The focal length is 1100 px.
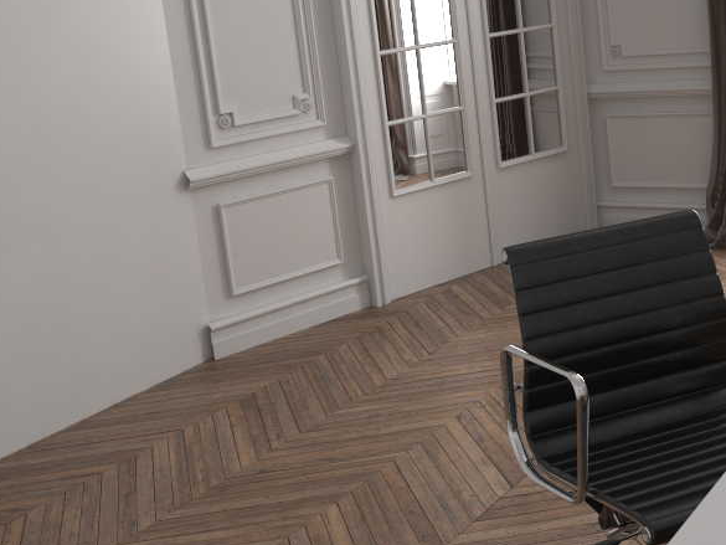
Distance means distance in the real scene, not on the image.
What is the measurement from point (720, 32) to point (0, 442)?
3.76 metres

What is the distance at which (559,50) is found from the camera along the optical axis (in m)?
5.70

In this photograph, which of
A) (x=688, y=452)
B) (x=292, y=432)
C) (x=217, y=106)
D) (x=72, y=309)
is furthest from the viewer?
(x=217, y=106)

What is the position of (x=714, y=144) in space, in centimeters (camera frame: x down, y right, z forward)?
(-65, 180, 551)

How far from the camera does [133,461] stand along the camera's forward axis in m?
3.84

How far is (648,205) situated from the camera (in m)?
5.89

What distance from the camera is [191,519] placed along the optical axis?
3.36 m

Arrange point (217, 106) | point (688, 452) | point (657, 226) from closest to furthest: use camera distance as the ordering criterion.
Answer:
1. point (688, 452)
2. point (657, 226)
3. point (217, 106)

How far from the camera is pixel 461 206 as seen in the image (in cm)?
546

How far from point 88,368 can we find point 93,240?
483 mm

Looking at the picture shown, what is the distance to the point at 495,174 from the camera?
18.3 feet

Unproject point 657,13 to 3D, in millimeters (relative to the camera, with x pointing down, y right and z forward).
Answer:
(-1357, 1544, 5587)

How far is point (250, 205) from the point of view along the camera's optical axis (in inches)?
188

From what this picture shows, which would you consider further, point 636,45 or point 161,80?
point 636,45

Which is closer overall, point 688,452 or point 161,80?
point 688,452

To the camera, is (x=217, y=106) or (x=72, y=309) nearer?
(x=72, y=309)

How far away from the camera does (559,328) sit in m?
2.28

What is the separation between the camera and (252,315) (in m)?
4.83

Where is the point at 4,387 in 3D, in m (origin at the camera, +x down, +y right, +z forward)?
(0.40, -1.26, 4.00)

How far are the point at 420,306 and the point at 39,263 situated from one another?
180cm

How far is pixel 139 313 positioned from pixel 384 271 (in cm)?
124

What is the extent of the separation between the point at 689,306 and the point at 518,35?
11.3ft

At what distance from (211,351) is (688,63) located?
2834 millimetres
